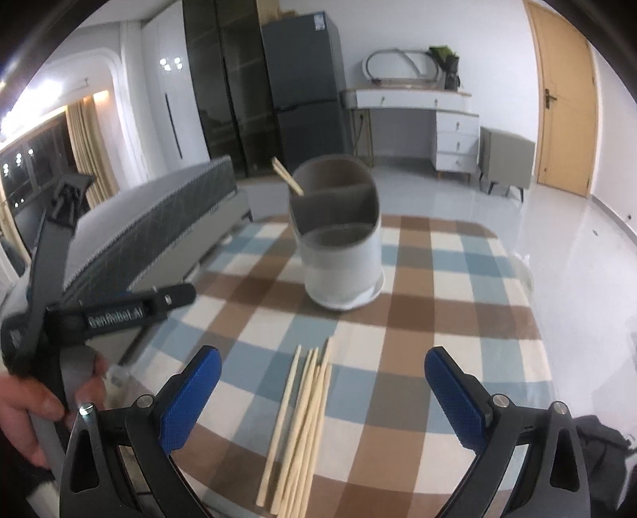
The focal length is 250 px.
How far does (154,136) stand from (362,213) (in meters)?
2.855

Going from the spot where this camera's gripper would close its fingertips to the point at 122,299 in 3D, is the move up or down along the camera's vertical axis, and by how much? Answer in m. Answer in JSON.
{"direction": "up", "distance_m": 0.023}

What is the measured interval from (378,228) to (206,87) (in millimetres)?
2339

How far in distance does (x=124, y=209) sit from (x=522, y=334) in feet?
4.399

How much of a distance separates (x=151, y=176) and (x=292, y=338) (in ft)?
9.098

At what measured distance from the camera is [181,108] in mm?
1672

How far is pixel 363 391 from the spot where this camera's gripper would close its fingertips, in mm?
145

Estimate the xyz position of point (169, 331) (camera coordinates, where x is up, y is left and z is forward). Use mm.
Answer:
(-89, 253, 336)

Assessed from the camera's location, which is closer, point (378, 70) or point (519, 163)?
point (519, 163)

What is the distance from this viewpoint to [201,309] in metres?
0.369

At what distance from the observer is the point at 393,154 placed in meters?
2.054

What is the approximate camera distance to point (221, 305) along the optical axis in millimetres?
372

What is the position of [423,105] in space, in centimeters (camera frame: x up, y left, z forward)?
(119.9, -68.9, 130.8)

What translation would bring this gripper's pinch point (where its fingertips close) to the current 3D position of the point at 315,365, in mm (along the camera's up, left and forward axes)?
(-65, 12, 141)

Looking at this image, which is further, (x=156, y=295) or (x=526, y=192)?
(x=526, y=192)

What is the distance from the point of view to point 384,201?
1.440m

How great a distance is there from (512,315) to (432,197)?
53.67 inches

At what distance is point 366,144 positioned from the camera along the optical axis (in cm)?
198.5

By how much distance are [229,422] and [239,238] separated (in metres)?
0.412

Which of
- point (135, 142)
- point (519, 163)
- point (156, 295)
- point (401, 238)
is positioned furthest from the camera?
point (135, 142)

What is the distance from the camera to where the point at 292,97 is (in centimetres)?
142.2

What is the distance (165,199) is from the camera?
0.739 metres

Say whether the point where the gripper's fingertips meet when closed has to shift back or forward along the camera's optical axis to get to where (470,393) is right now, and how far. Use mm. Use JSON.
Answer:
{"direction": "back", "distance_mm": 62}

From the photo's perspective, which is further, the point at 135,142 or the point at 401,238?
the point at 135,142

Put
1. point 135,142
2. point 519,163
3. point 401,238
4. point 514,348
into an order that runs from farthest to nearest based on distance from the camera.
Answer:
point 135,142 > point 519,163 > point 401,238 > point 514,348

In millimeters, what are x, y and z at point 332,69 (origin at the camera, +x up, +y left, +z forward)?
(1417, -50, 1234)

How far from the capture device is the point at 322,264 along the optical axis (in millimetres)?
282
